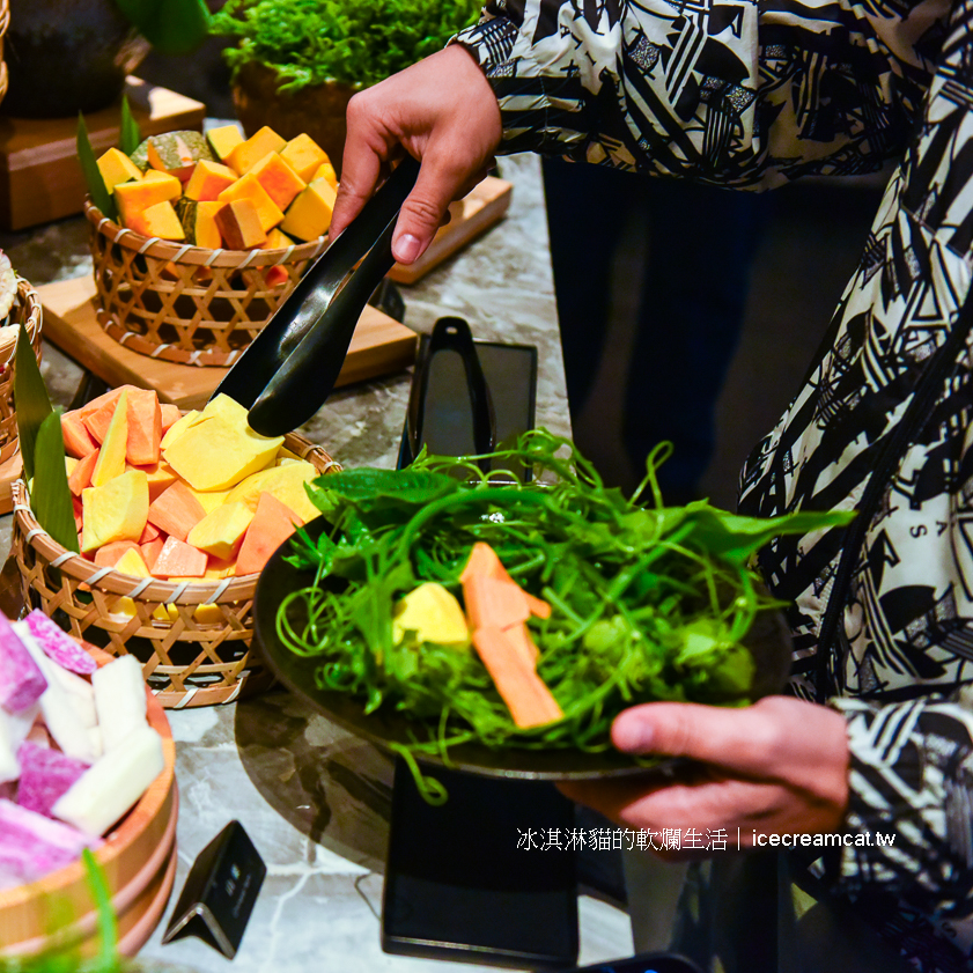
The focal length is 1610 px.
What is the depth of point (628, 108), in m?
0.94
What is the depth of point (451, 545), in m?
0.76
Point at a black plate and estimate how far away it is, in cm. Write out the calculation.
Pixel: (471, 754)
Endpoints: (263, 656), (778, 692)
Apparent size = sqrt((778 - 263)^2 + (692 - 656)^2) = 516 px
Actual size: about 22.0 cm
Distance from the camera = focal length * actual size / apparent size = 1610 * 22.0 / 516 = 68.6 cm
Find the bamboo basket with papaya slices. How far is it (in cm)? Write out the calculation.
Pixel: (163, 538)
Endpoints: (148, 392), (178, 707)
Apparent size = sqrt((178 - 148)^2 + (707 - 392)^2) = 316 px
Actual size: about 16.0 cm
Distance from the camera = focal length * actual size / apparent size = 1610 * 16.0 / 316 = 81.5 cm
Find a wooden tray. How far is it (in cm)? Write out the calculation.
Pixel: (185, 381)
Endpoints: (43, 330), (411, 360)
Apparent size = sqrt((411 - 43)^2 + (360 - 330)^2) = 369 px
Actual size: about 26.2 cm
Distance from the camera = focal length * actual size / apparent size = 1610 * 26.2 / 369 = 114.3 cm
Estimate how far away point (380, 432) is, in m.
1.11
